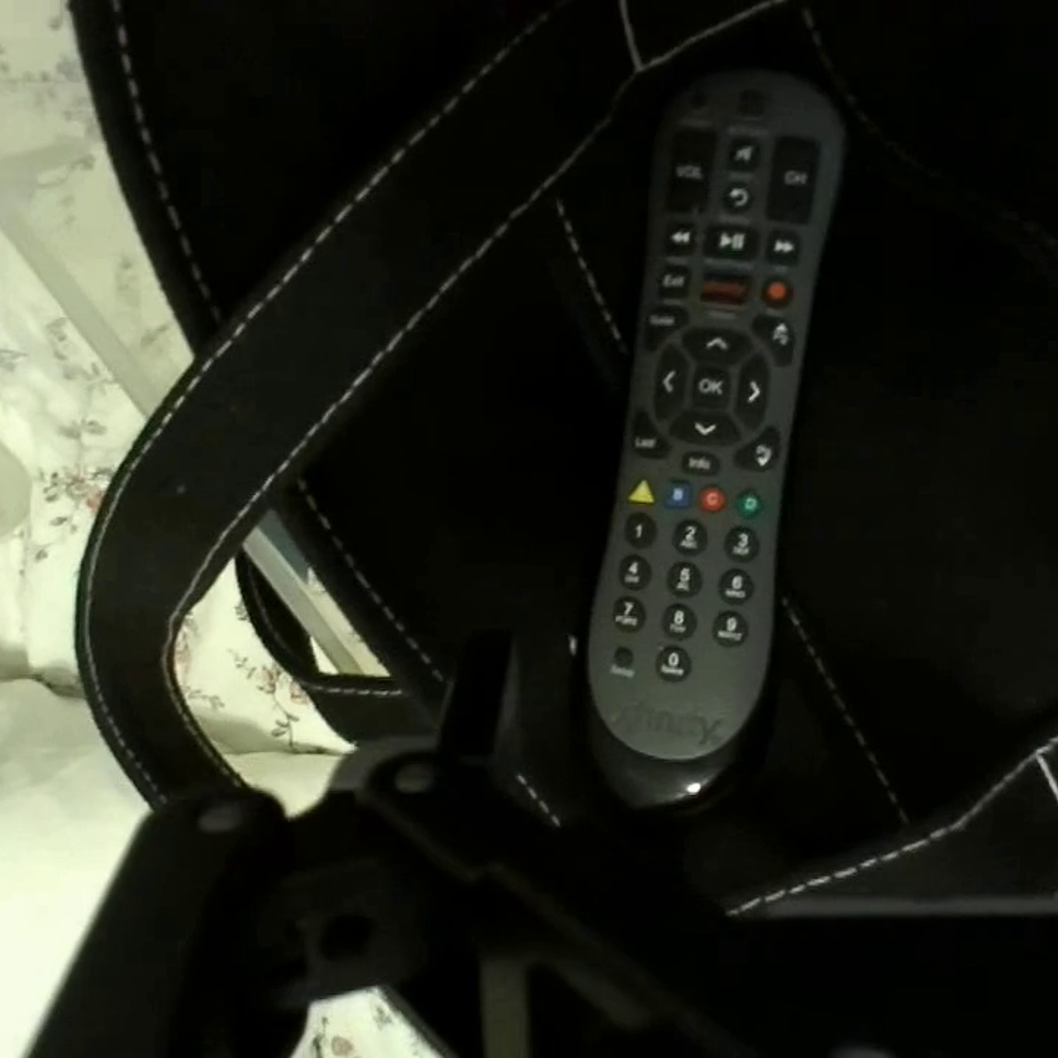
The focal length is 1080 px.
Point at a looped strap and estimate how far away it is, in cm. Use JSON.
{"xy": [247, 419], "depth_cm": 24.3}
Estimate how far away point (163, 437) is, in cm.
24.0
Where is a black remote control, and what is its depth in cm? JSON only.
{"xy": [713, 412], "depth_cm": 27.1}
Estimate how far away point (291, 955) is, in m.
0.11
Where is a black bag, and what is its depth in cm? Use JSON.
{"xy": [969, 456], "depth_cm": 28.1}
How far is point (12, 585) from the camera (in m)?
0.74
